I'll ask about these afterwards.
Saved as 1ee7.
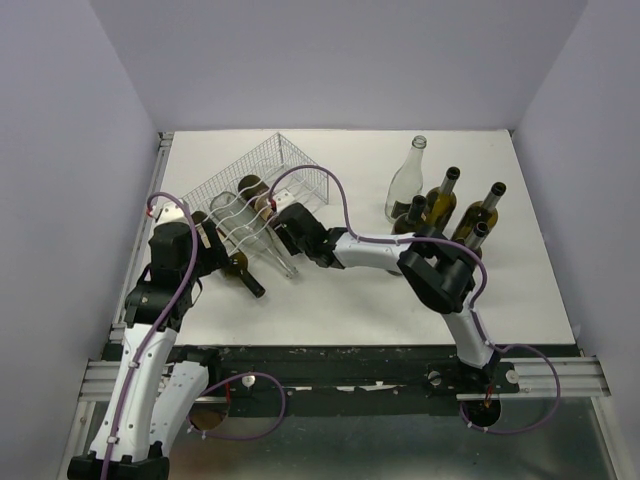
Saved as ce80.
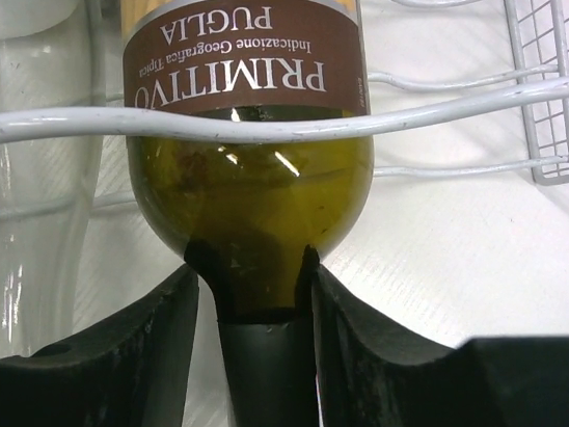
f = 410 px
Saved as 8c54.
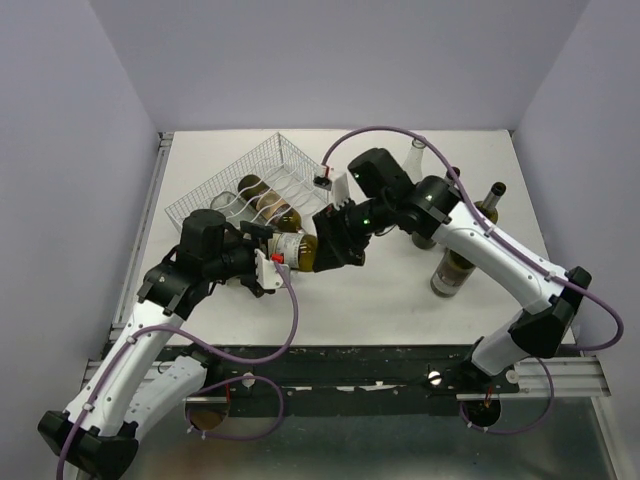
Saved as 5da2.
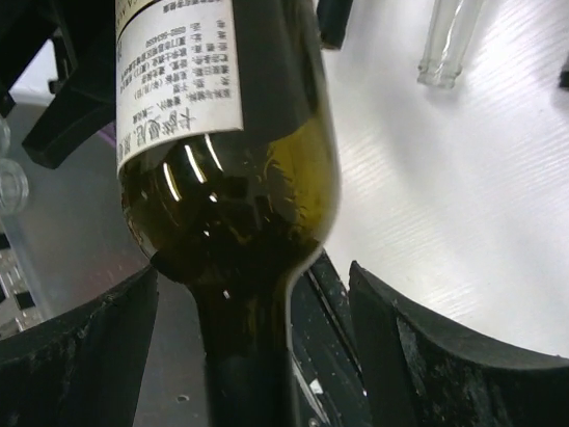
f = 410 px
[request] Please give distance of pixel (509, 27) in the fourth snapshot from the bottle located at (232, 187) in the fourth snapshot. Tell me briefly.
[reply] Just about 0.318 meters.
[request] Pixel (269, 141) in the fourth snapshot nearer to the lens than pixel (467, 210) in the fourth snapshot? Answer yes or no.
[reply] Yes
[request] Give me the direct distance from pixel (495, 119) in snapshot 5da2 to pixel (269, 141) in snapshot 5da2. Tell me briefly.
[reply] 0.289 meters
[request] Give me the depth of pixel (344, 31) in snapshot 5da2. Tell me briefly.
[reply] Estimated at 0.339 meters.
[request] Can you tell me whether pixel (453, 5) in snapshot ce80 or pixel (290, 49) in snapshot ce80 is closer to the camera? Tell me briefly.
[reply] I'd say pixel (290, 49) in snapshot ce80.
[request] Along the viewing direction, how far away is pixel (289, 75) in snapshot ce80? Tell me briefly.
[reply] 0.094 meters or so.
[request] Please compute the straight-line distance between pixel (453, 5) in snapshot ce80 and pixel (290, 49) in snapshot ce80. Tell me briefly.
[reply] Roughly 0.151 meters in a straight line.
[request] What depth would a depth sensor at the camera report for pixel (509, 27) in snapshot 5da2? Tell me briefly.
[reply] I'd estimate 0.322 meters.
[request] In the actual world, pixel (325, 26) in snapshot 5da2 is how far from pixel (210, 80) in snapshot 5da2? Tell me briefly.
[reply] Just about 0.255 meters.
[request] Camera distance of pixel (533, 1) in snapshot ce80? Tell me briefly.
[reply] It's roughly 0.211 meters from the lens.
